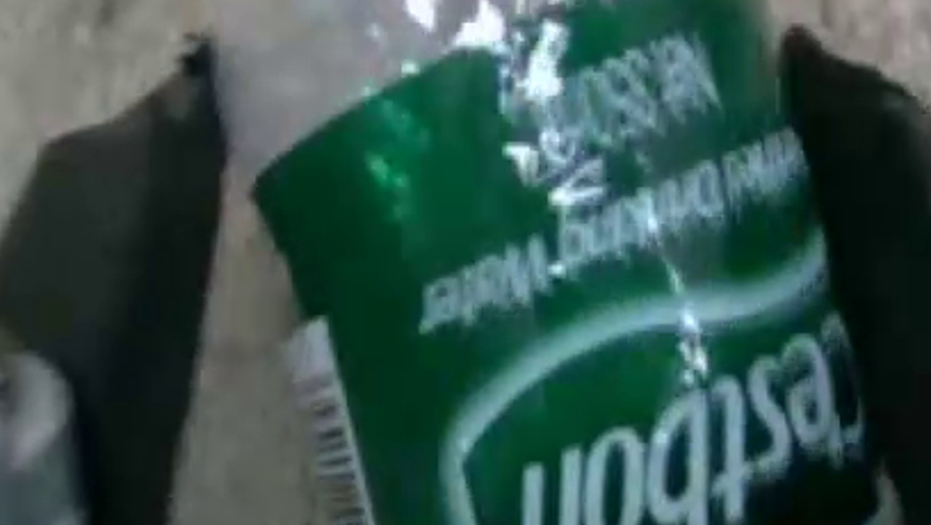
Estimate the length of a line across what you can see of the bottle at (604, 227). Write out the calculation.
Actual size ~ 5.1 cm
Edges: (302, 306), (806, 176)
Size in pixels = sqrt((806 - 302)**2 + (306 - 176)**2) = 520 px
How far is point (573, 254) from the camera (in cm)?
10.2
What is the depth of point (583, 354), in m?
0.10
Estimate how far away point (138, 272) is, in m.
0.10
